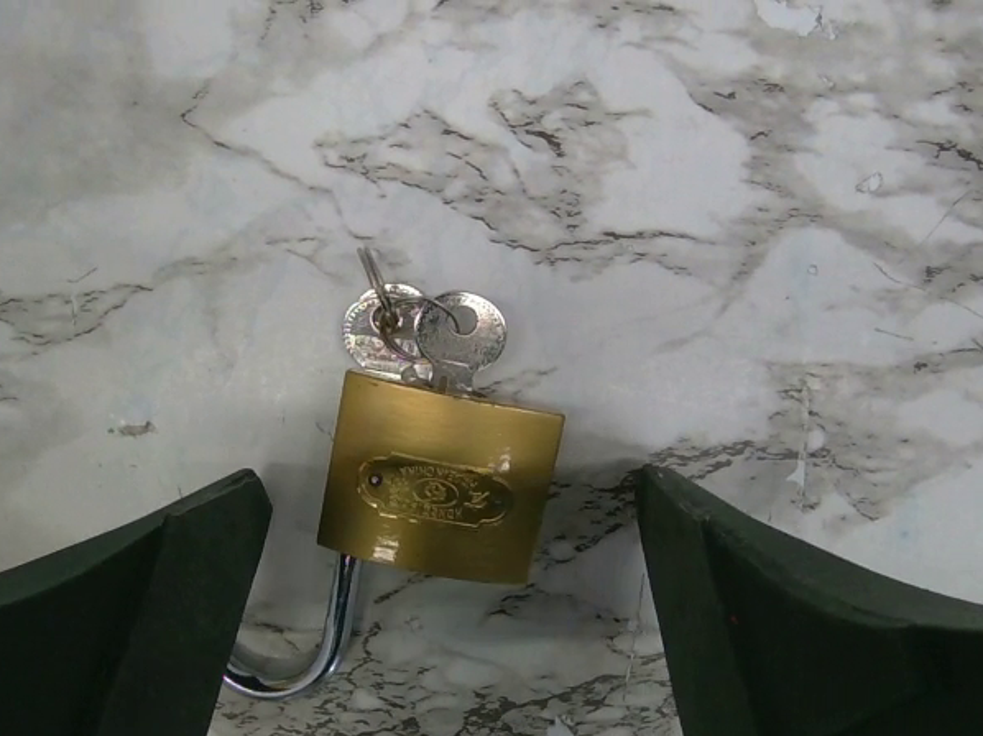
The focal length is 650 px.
How far apart are the jaw tips and the silver key seen at x=459, y=354? Reply in plain English.
Distance is 3.0 cm.
Figure out the distance from the fingertips to the small brass padlock seen at x=439, y=477. Reply in plain English.
I estimate 1.4 cm.
